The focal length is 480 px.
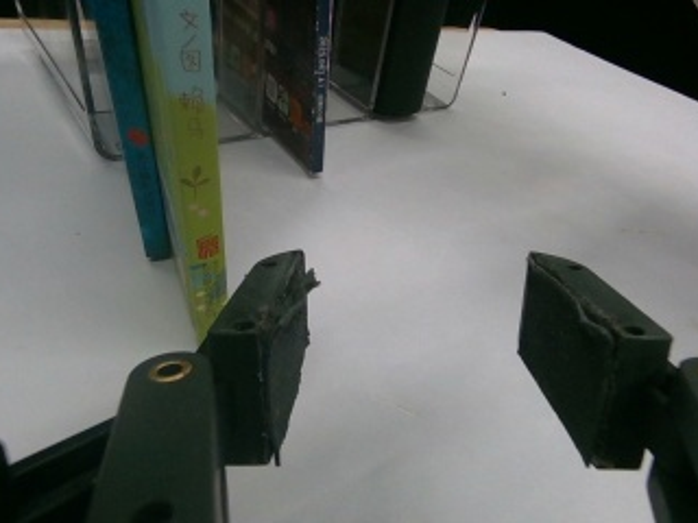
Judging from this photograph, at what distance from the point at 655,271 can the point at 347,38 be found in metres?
0.22

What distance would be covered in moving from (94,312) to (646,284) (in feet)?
0.78

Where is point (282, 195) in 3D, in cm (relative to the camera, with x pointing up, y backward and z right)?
(3.1, -22.6, -3.1)

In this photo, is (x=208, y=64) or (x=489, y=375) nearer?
(x=208, y=64)

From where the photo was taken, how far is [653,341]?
0.07 meters

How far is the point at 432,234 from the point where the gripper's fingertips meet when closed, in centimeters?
11.6

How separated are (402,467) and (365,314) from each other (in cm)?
5.8

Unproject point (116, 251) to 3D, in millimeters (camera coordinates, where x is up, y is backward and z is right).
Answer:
(4, -180, -86)

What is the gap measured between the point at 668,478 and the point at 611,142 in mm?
357

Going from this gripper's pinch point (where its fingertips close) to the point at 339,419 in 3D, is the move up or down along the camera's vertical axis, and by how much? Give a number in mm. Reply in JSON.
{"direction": "down", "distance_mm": 46}

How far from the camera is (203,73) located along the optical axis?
0.312ft

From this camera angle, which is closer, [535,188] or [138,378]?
[138,378]

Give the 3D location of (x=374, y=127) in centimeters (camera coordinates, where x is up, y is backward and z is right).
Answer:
(8.5, -29.9, 1.6)

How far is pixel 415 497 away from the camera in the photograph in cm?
12.9

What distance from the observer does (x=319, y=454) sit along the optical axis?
0.440 feet

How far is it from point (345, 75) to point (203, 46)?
0.23m

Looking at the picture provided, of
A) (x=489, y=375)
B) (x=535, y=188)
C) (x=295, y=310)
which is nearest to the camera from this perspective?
(x=295, y=310)

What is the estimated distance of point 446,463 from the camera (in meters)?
0.14

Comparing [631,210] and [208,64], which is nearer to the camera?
[208,64]

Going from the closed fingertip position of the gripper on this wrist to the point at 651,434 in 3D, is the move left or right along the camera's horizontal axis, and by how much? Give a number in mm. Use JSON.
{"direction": "right", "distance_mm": 30}

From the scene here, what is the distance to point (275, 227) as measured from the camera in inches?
8.12

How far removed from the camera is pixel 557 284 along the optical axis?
85mm

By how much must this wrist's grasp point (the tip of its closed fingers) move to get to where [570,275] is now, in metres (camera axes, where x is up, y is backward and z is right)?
(0.000, 0.025, 0.026)

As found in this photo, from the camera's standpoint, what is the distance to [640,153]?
353mm

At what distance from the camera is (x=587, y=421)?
74 millimetres

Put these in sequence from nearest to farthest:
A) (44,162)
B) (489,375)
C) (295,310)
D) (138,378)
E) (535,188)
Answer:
(138,378), (295,310), (489,375), (44,162), (535,188)

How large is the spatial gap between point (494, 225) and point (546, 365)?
0.16m
